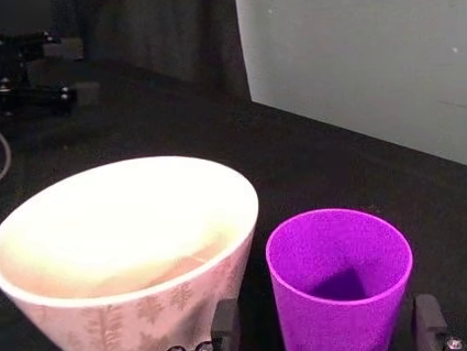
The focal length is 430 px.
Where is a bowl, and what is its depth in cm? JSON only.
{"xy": [122, 255], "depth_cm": 28.2}
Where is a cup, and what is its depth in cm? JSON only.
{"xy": [340, 309], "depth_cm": 15.7}
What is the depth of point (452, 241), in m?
0.333
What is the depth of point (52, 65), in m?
0.807
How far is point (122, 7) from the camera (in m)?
0.861
